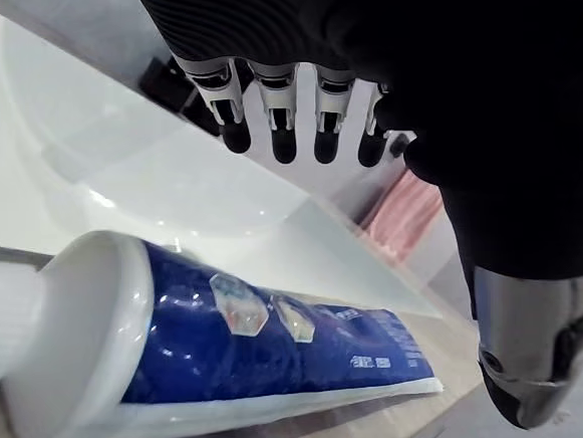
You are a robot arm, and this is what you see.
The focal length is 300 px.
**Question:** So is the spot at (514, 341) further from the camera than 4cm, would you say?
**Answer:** Yes

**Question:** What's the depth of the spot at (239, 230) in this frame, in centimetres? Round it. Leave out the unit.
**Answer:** 47

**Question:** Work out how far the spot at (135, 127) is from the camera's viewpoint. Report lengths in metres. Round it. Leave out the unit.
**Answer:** 0.34

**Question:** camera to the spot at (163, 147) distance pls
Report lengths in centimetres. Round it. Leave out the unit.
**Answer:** 36

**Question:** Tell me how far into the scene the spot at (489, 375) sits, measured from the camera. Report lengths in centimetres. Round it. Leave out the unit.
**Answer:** 9

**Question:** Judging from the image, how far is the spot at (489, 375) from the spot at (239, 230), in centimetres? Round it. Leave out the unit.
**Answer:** 41

